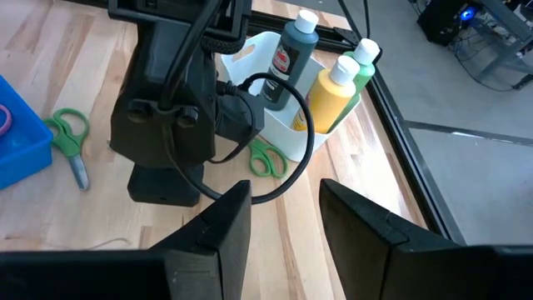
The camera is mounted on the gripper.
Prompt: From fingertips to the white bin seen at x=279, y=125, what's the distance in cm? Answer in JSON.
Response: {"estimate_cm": 27.4}

